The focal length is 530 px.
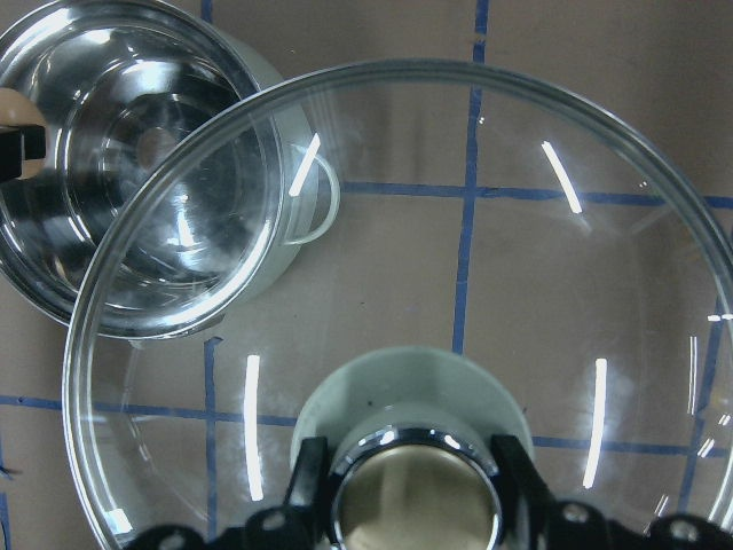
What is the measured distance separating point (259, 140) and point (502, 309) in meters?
0.274

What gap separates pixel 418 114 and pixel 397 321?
0.193 metres

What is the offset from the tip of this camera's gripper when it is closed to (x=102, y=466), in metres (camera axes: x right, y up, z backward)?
(-0.112, -0.015, -0.040)

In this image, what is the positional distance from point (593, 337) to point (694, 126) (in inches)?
8.04

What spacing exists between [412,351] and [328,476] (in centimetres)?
4.6

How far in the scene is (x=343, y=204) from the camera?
1.630ft

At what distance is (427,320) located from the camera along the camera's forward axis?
51.0 centimetres

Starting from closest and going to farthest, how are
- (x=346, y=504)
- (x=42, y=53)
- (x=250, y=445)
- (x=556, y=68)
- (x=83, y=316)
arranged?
(x=346, y=504) < (x=83, y=316) < (x=42, y=53) < (x=556, y=68) < (x=250, y=445)

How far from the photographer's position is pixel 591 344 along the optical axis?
501 mm

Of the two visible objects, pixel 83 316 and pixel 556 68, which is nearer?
pixel 83 316

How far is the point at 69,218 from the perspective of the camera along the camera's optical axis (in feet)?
1.478

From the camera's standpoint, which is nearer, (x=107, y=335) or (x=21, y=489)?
(x=107, y=335)

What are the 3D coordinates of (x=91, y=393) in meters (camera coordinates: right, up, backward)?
(-0.105, -0.045, -0.202)

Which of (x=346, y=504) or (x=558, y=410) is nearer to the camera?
(x=346, y=504)

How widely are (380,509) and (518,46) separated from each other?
43.4 cm

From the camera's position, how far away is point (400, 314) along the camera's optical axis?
51.1cm

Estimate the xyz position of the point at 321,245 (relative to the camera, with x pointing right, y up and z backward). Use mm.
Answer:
(-45, 28, -506)

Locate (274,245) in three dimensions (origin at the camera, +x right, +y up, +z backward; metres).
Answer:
(-0.067, 0.021, -0.378)

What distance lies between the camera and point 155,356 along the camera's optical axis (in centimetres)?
54.0

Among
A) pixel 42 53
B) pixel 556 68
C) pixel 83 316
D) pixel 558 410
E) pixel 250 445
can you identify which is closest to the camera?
pixel 83 316

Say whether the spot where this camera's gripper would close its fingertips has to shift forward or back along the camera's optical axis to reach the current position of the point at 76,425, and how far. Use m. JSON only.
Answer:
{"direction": "forward", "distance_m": 0.036}

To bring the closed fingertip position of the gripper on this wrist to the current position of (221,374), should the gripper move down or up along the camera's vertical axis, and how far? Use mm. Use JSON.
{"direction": "down", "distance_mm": 42}

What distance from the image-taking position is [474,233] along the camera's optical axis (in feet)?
1.612

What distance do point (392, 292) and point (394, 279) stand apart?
0.014 m

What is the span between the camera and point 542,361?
50.8 cm

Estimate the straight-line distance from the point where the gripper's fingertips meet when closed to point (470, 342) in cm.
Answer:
36.1

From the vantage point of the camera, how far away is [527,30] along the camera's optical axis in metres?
0.457
